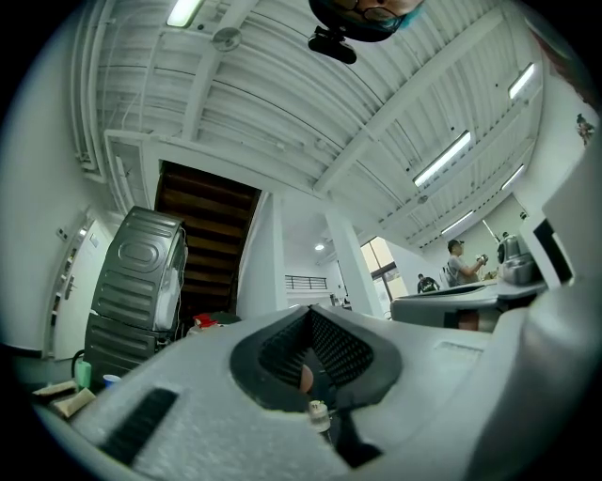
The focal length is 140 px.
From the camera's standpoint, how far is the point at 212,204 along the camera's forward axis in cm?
160.4

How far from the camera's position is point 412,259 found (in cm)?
535.1

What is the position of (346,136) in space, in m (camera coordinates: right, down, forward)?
(0.474, -1.215, 1.458)

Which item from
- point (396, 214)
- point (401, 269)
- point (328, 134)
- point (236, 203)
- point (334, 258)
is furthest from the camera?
point (334, 258)

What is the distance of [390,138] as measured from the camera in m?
1.483

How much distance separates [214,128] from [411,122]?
2.340 m

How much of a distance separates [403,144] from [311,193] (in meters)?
1.491

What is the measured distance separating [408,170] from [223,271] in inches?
135.84

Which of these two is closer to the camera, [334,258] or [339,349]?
[339,349]

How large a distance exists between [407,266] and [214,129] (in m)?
7.307

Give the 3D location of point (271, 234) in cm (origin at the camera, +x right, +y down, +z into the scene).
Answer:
(-35.5, -3.8, 140.3)

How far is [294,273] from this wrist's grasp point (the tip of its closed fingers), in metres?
8.517

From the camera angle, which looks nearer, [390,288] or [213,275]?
[213,275]

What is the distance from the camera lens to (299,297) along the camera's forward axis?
6.915m

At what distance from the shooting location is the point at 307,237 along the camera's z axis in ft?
22.219

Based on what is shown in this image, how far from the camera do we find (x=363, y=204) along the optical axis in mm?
2464

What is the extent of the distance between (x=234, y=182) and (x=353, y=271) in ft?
6.052

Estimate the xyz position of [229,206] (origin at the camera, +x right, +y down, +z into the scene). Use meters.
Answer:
(-1.025, -0.428, 1.744)

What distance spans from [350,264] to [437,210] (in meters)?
3.542

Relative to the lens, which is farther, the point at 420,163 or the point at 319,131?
the point at 420,163

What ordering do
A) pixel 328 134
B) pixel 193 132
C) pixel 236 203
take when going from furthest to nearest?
pixel 236 203, pixel 328 134, pixel 193 132

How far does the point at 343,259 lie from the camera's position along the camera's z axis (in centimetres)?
167.8

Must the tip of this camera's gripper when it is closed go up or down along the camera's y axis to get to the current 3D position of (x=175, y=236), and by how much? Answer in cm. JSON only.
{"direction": "up", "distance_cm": 6.8}

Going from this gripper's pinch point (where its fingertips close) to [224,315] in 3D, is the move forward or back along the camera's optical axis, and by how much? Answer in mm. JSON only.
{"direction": "forward", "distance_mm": 1163}

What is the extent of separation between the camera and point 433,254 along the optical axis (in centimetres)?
470.6

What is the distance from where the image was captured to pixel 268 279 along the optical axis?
1.212m

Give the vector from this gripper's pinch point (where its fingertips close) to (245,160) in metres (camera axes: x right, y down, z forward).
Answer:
(-0.665, -0.886, 1.226)
